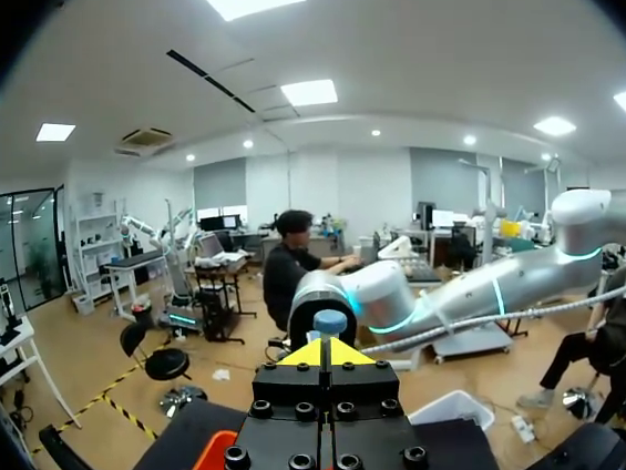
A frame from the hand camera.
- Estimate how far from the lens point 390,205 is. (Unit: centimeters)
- Somewhere near 479.7 cm.
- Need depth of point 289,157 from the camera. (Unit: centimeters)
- 504.0 cm or so.
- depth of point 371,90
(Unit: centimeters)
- It's about 239.0 cm away.
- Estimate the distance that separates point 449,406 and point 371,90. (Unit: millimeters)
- Looks like 3075 mm.
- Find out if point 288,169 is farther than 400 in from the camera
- nope
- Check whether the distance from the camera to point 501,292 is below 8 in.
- nope
